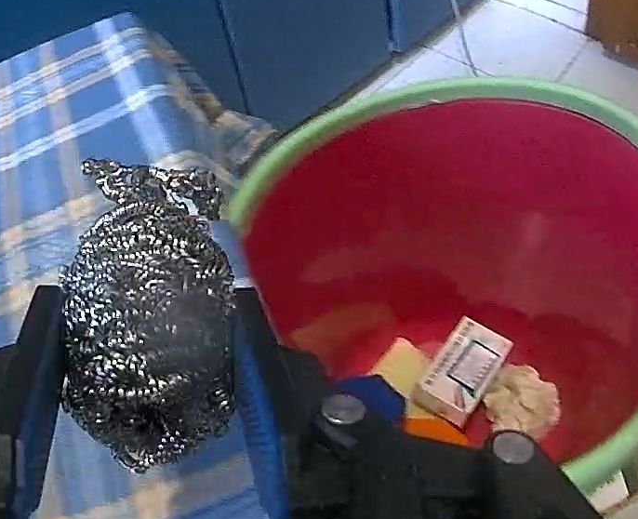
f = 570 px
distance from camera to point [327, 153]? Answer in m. The depth is 0.331 metres.
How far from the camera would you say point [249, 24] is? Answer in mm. 845 millimetres.
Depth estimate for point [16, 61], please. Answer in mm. It's about 368 millimetres away.
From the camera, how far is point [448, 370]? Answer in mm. Estimated at 439 millimetres.
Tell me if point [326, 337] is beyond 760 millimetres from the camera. no
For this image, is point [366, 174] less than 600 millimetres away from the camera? yes
